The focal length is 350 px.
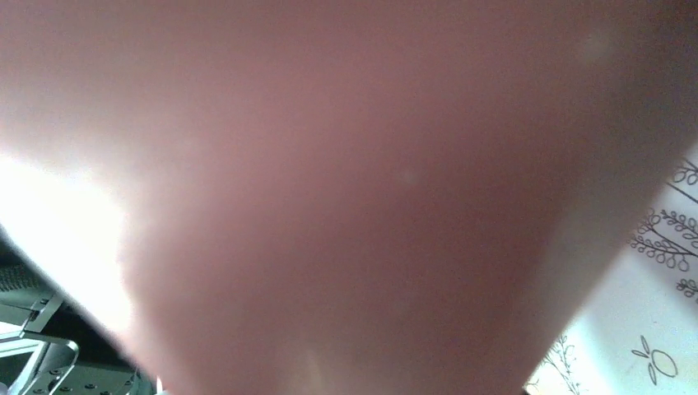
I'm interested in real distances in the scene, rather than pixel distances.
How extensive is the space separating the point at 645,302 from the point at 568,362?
1.54 inches

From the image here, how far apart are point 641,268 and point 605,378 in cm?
3.7

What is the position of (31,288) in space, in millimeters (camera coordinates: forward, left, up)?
(196, 179, -49)

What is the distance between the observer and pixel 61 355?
22.4 centimetres

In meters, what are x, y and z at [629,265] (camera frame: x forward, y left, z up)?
(0.089, -0.071, -0.017)

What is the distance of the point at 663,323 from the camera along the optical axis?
0.272ft

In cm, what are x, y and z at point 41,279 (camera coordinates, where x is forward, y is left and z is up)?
(19.5, 17.3, -4.4)

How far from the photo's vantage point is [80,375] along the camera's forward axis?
226 mm

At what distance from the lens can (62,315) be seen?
22.2cm

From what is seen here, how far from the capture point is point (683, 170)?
0.075 meters

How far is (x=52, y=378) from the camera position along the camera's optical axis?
22.5 cm

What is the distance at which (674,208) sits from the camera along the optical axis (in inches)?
3.04

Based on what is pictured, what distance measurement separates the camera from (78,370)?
22.3 cm

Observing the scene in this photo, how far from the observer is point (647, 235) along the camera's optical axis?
84mm

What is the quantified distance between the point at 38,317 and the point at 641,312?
292 millimetres
